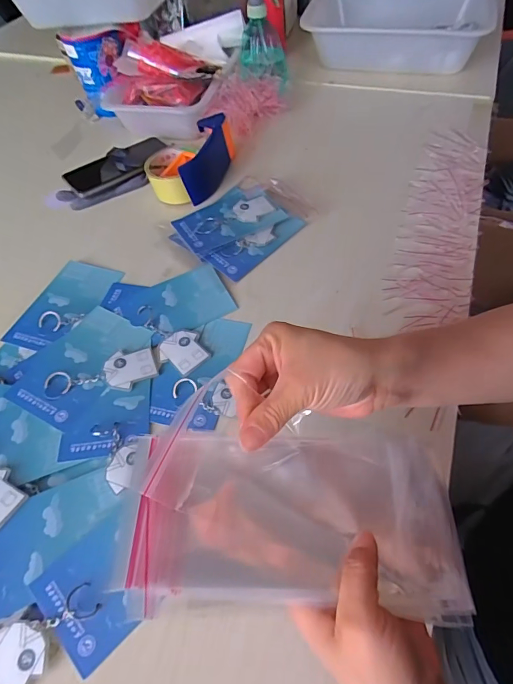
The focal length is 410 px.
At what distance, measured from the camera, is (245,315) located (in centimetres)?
47.1

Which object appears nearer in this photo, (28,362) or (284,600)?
(284,600)

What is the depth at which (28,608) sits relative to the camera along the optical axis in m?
0.33

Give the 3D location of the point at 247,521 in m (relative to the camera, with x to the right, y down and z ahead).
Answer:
(-0.004, 0.102, 0.234)

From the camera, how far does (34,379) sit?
43.6 cm

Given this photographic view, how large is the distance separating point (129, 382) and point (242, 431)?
22.3 centimetres

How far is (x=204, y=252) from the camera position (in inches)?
20.17

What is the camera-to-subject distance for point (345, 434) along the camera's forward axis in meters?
0.28

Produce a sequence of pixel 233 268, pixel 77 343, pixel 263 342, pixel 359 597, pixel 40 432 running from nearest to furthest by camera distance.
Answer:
pixel 359 597, pixel 263 342, pixel 40 432, pixel 77 343, pixel 233 268

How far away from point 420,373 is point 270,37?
72.1 centimetres

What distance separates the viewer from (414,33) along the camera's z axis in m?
0.68

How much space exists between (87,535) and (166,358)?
17.5cm

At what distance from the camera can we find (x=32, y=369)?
1.475ft

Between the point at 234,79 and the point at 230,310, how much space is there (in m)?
0.42

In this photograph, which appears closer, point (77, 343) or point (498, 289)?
point (77, 343)

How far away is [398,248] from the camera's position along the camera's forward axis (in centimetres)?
48.3

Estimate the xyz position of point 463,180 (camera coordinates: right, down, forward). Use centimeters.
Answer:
(29.8, -23.2, 56.1)

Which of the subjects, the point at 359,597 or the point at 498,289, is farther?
the point at 498,289

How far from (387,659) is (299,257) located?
0.41 metres

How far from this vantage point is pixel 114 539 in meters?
0.35

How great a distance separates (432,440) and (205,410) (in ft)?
0.71

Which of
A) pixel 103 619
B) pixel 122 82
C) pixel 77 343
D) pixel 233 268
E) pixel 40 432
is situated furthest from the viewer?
pixel 122 82

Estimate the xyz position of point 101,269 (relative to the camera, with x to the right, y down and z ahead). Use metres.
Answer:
(-0.195, -0.093, 0.535)
